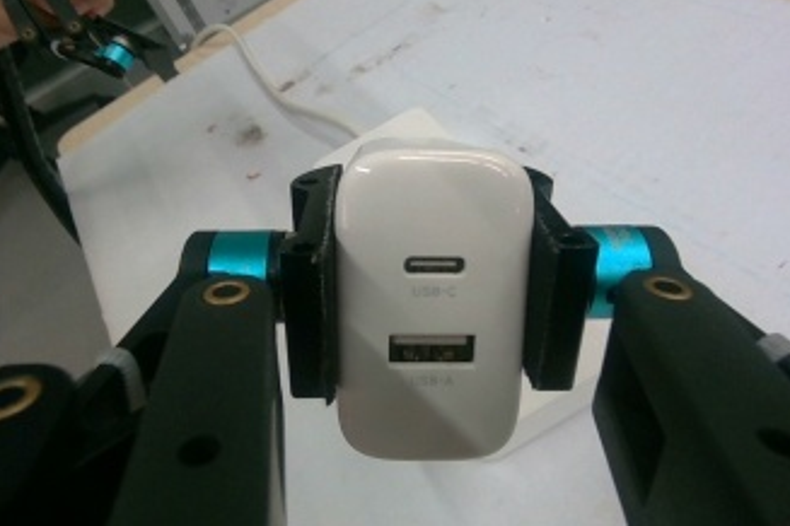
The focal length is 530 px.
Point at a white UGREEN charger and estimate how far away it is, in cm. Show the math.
Position in the image: (433, 196)
Edges: (339, 295), (525, 295)
Apparent size = 525 - 339 = 186 px
Physical size ≈ 3.3 cm
Depth = focal length · physical size / apparent size = 530 · 3.3 / 186 = 9.4 cm
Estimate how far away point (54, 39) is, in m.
0.281
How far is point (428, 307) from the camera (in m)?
0.093
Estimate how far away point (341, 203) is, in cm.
9.1
